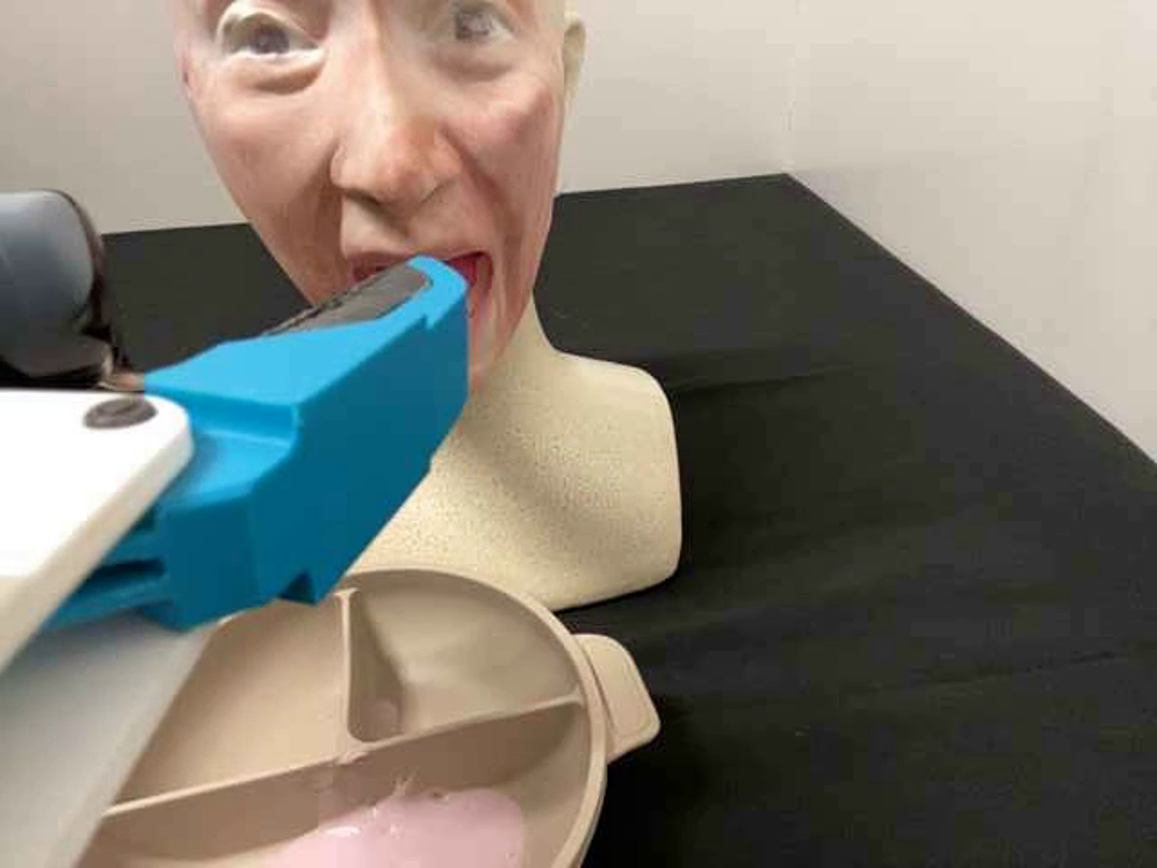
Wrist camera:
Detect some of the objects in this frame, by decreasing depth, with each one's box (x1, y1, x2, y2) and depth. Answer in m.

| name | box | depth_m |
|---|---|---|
| beige divided plate | [80, 571, 658, 868] | 0.321 |
| mannequin head | [175, 0, 584, 385] | 0.215 |

